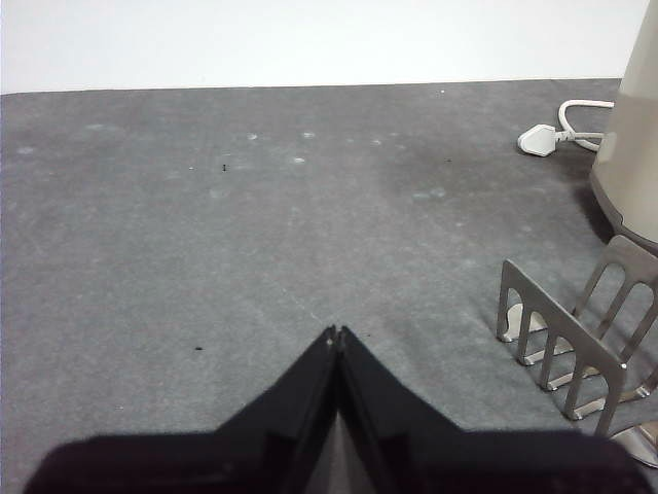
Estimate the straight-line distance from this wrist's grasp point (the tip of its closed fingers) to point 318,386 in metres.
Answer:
0.04

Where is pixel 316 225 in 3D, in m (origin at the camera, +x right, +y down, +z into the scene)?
(-0.017, -0.018, 0.380)

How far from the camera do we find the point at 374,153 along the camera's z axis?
0.50 meters

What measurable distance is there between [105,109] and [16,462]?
49.4 cm

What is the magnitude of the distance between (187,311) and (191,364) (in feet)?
0.15

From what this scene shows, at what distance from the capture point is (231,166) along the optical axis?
18.51 inches

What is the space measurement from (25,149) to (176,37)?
0.27 metres

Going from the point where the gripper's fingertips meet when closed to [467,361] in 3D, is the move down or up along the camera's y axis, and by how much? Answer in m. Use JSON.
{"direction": "down", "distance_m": 0.038}

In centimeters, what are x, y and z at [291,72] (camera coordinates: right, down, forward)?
(-6.7, -26.1, 69.7)

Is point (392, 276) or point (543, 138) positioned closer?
point (392, 276)

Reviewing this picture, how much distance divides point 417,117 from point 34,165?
0.43 m

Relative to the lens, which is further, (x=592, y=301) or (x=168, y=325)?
(x=592, y=301)

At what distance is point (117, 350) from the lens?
26.8 cm

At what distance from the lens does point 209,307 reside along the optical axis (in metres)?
0.30

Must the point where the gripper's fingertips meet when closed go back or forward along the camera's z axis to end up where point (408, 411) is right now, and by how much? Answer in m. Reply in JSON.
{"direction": "back", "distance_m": 0.048}

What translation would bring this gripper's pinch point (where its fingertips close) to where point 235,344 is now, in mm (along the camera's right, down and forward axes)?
(-59, 30, 140)

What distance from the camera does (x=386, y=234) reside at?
1.221 ft

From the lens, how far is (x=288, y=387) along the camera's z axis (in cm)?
9.5

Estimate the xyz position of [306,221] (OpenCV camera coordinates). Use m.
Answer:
(-0.025, -0.021, 0.384)

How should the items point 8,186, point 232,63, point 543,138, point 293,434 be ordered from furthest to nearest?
point 232,63 → point 543,138 → point 8,186 → point 293,434

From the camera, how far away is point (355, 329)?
0.28m

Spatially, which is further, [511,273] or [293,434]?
[511,273]

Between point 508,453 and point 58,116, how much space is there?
0.66 metres

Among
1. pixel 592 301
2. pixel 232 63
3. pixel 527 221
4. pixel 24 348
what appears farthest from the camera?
pixel 232 63

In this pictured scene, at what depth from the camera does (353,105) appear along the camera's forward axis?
63.0 centimetres

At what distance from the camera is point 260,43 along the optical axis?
66.8 centimetres

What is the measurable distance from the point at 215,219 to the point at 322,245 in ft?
0.32
